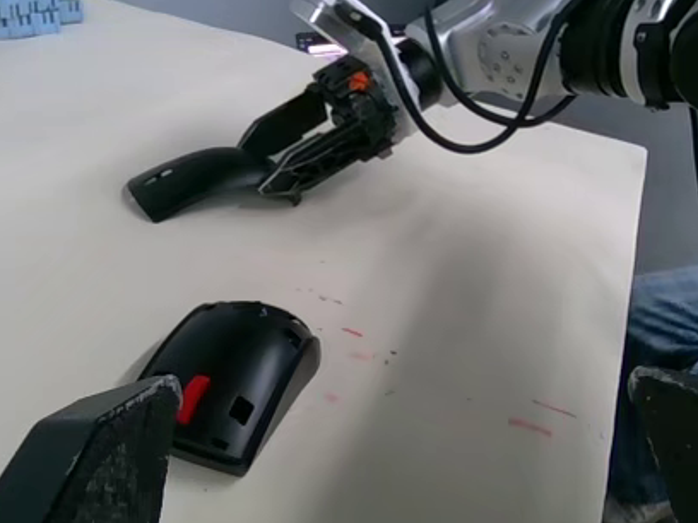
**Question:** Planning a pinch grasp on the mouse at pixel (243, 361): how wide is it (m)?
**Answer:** 0.057m

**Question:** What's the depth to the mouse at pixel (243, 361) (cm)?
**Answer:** 26.8cm

